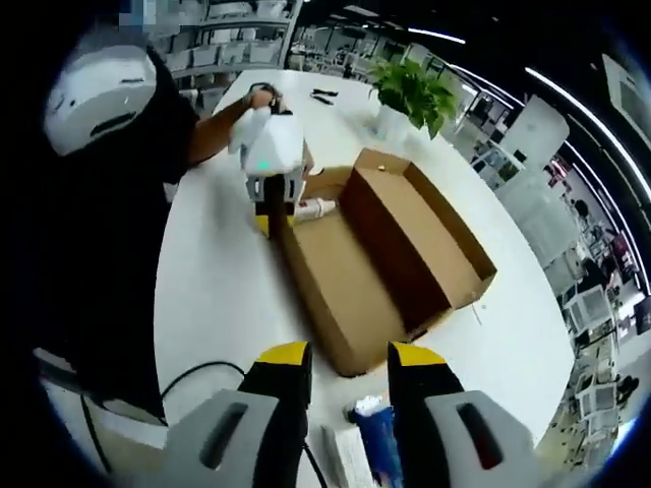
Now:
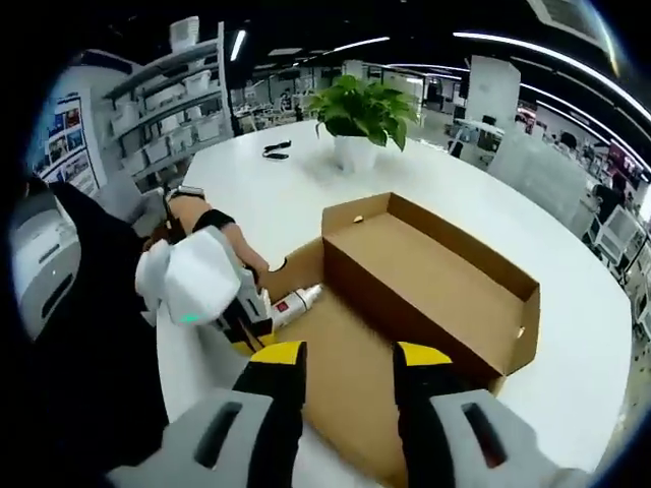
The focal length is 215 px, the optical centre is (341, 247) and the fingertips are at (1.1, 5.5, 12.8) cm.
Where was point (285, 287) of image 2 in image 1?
[310, 192]
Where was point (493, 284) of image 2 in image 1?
[462, 256]
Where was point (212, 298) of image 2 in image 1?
[288, 157]
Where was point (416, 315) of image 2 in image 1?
[408, 248]
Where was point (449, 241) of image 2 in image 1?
[441, 212]
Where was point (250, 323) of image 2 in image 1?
[282, 201]
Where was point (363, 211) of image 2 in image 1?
[387, 165]
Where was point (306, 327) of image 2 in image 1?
[315, 231]
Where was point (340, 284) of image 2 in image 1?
[350, 208]
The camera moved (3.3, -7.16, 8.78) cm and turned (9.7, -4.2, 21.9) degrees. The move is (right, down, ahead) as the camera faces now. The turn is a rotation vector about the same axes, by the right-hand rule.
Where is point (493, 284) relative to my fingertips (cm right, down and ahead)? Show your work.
Match in image 1: (462, 256)
Lens distortion: too large to triangulate
Depth by eye ~ 25.4 cm
Right of the camera ~ 22.5 cm
Down from the camera ~ 5.3 cm
Offset = (right, down, depth) - fingertips = (22.5, 5.3, 25.4) - (1.1, 5.5, 12.8) = (21.4, -0.2, 12.6) cm
If I closed now, would that point be between the fingertips? no
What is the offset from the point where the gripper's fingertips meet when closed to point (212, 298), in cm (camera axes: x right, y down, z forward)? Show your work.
Match in image 1: (288, 157)
Lens distortion: too large to triangulate
Depth by eye ~ 13.7 cm
Right of the camera ~ -9.7 cm
Down from the camera ~ 3.8 cm
Offset = (right, down, depth) - fingertips = (-9.7, 3.8, 13.7) - (1.1, 5.5, 12.8) = (-10.8, -1.7, 0.9) cm
If I closed now, would that point be between the fingertips? no
